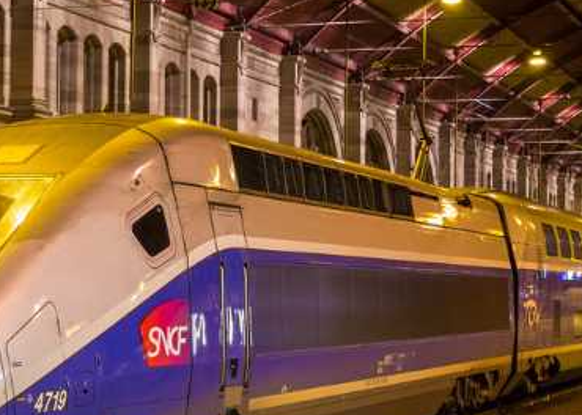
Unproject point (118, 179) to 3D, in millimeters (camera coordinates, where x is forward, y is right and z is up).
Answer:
(11569, -1372, 221)

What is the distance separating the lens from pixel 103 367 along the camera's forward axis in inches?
427

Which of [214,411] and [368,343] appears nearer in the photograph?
[214,411]

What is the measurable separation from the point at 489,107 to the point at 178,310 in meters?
64.2

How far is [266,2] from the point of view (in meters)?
47.1

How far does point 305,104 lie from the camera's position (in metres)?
53.0

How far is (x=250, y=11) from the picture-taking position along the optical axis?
47395 mm

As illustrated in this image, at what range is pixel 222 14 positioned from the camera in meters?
46.3

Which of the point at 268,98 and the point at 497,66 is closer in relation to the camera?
the point at 268,98

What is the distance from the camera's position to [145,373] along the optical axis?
11.5 m

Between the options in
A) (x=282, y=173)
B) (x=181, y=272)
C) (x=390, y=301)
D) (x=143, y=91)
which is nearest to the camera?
(x=181, y=272)

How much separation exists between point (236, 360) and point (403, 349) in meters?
5.78

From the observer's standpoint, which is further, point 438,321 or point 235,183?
point 438,321

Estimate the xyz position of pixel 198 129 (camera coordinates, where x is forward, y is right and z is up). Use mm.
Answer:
(13339, -842, 713)

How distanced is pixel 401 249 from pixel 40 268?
28.8ft

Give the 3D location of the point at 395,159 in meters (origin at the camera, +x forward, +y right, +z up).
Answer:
(61.82, 4.36, 2.01)

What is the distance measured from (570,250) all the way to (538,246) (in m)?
3.03

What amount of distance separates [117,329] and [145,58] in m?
30.7

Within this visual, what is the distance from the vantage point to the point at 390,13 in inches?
2123

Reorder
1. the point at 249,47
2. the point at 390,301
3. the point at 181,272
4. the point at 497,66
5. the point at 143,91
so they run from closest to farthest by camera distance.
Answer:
the point at 181,272 → the point at 390,301 → the point at 143,91 → the point at 249,47 → the point at 497,66

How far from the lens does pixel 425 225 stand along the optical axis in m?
19.8

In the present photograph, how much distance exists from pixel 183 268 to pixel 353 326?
4936 mm

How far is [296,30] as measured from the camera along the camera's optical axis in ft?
167
